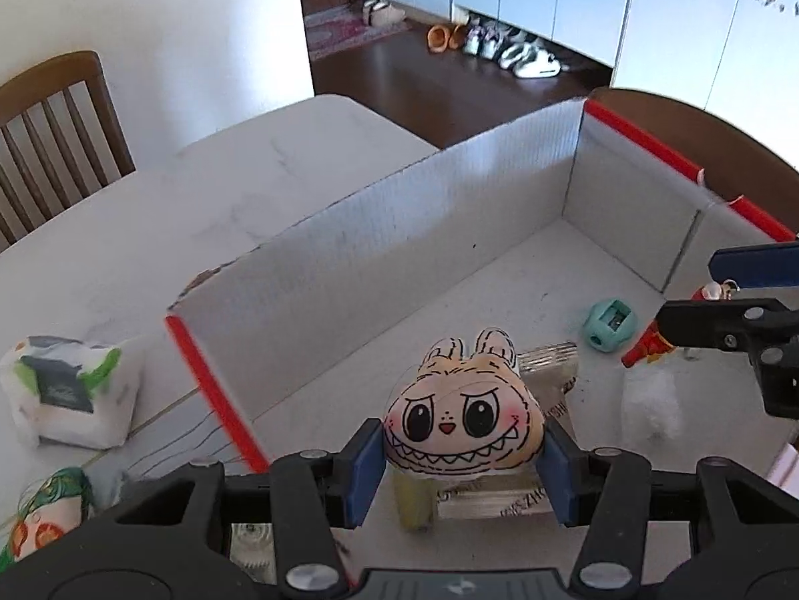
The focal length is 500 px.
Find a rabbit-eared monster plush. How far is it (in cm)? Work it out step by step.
Position in the image: (466, 418)
Edge pixels: (384, 418), (530, 394)
Apparent size = √((530 − 384)² + (418 − 394)²) = 148 px
Real size ≈ 4.4 cm
Depth = focal length × real size ÷ apparent size = 500 × 4.4 ÷ 148 = 14.9 cm
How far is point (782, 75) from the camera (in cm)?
127.3
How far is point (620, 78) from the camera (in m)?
1.816
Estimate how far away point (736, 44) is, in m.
1.338
